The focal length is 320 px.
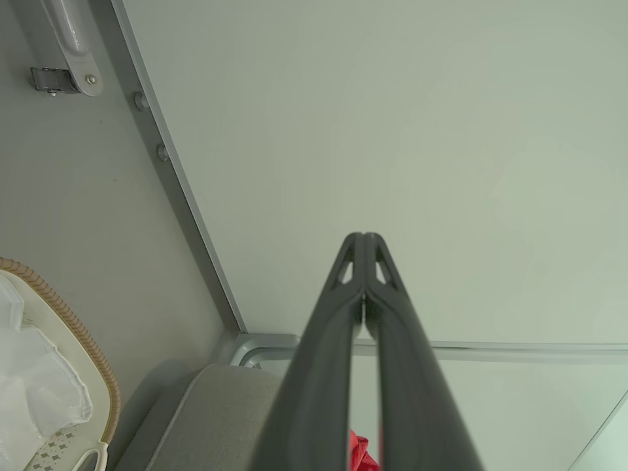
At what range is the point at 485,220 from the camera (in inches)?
23.07

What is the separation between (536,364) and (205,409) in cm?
83.8

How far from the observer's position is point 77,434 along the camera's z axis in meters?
0.428

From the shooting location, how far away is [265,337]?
93.1 centimetres

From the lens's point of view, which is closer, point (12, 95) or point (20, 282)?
point (20, 282)

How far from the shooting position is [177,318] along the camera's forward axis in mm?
772

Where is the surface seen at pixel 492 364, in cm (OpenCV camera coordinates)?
(50.0, 36.2, 83.2)

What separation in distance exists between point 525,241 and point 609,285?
0.242 meters

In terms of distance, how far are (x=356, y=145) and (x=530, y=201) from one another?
0.339 m

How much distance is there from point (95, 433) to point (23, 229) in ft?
0.951

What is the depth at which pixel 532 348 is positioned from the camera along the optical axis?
0.781m

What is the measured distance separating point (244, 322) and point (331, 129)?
0.592m

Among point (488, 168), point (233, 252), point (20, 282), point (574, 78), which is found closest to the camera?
point (20, 282)

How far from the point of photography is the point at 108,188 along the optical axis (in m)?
0.600

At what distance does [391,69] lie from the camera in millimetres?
482

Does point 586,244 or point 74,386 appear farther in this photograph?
point 586,244

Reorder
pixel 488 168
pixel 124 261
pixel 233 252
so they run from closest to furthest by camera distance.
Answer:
pixel 488 168 → pixel 124 261 → pixel 233 252

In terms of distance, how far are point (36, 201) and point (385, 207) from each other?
1.835ft

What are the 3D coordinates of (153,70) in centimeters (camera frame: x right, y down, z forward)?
(-27.8, -28.8, 57.1)

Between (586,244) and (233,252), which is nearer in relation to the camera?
(586,244)

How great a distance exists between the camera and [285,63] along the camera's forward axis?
515mm

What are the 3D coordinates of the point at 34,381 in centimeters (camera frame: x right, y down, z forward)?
(-33.5, 17.5, 41.0)

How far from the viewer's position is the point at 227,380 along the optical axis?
2.295 ft
